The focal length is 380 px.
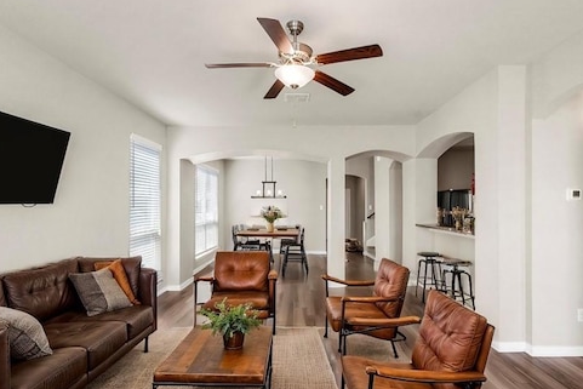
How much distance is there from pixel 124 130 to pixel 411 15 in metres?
3.72

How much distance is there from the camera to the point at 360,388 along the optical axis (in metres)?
2.04

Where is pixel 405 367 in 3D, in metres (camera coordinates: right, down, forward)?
(0.71, 1.08, 2.33)

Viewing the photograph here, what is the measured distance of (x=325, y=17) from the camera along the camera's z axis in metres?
2.76

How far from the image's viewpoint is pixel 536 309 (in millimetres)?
3486

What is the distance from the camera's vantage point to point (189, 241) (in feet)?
22.6

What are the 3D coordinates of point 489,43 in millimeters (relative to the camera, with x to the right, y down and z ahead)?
(1639, -1251, 3183)

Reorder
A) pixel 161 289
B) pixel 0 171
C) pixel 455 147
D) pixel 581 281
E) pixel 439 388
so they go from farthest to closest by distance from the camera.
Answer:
1. pixel 455 147
2. pixel 161 289
3. pixel 581 281
4. pixel 0 171
5. pixel 439 388

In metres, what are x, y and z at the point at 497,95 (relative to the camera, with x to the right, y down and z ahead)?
(2.01, -0.96, 3.72)

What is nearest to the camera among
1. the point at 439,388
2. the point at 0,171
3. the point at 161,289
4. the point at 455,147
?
the point at 439,388

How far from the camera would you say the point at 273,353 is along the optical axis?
361 centimetres

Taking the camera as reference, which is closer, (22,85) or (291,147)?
(22,85)

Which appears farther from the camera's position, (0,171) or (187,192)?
(187,192)

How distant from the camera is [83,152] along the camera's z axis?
4.06 m

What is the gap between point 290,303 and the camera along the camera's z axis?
17.9 ft

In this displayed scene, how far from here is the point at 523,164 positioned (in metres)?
3.64

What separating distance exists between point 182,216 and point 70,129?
111 inches

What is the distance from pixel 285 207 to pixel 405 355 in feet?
25.3

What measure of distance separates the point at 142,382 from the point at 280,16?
2976 mm

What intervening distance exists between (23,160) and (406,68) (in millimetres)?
3452

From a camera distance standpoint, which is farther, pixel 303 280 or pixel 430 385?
pixel 303 280

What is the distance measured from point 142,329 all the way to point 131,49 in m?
2.43

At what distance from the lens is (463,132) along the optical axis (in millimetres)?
4636
